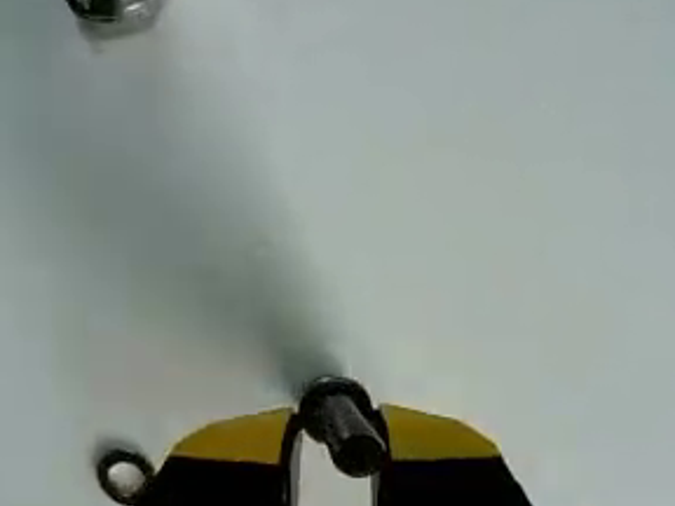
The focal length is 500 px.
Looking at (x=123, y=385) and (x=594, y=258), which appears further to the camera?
(x=594, y=258)

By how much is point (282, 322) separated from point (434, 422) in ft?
0.184

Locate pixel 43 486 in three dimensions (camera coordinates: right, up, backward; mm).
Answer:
(-87, -74, -120)

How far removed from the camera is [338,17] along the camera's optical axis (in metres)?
0.150

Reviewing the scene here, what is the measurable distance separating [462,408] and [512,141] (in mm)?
86

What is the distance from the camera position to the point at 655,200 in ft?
0.531

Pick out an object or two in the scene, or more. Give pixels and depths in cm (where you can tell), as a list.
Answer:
- white table (512,50): 15.9 cm
- small dark washer (341,418)

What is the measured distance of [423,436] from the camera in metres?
0.090

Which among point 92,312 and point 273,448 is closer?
point 273,448

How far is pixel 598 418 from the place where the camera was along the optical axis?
14.9 centimetres

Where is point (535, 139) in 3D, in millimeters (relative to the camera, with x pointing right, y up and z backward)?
(68, 37, -156)

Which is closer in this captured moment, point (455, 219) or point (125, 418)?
point (125, 418)

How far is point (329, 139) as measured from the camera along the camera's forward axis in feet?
0.475

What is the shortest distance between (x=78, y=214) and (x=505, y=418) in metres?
0.143

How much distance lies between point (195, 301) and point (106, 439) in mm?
50

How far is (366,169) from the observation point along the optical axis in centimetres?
14.5

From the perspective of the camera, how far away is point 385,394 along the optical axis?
139 millimetres

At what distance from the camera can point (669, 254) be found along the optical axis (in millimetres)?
161
